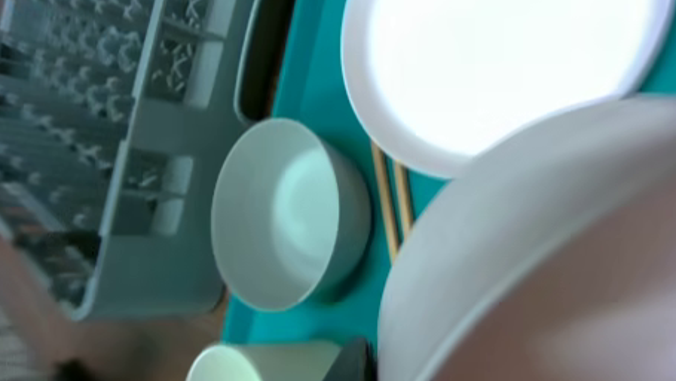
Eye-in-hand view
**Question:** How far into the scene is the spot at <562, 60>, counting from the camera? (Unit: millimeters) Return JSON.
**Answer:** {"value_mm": 234}

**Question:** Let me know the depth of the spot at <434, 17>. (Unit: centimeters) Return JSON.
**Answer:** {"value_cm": 28.8}

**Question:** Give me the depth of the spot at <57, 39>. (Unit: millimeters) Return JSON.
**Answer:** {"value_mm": 620}

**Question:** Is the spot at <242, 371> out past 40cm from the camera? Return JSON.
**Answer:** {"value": false}

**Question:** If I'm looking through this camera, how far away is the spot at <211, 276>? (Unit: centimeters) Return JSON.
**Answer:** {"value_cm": 39.8}

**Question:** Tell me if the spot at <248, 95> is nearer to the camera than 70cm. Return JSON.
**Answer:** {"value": true}

